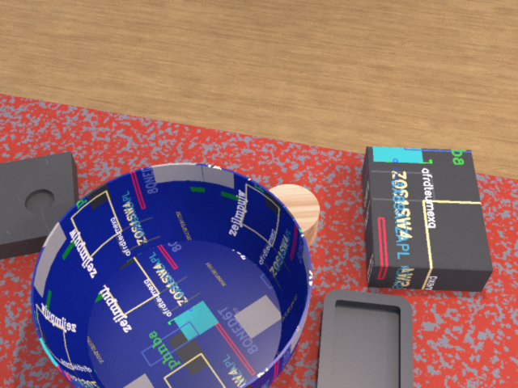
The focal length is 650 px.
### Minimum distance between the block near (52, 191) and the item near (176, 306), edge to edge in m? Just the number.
0.032

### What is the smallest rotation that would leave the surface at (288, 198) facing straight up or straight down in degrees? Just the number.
0

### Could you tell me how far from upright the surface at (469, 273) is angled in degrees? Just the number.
2

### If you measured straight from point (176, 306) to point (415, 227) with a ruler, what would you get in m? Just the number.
0.186

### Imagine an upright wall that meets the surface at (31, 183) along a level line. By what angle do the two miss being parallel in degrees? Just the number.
90

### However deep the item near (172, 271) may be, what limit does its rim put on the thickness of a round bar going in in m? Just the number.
0.171

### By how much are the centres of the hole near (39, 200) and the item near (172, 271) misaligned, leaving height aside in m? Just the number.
0.156

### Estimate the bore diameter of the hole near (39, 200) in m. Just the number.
0.023

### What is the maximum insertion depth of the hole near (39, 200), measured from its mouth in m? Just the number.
0.005

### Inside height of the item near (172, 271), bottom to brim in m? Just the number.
0.075

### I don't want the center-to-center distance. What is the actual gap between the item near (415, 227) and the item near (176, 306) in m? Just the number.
0.055

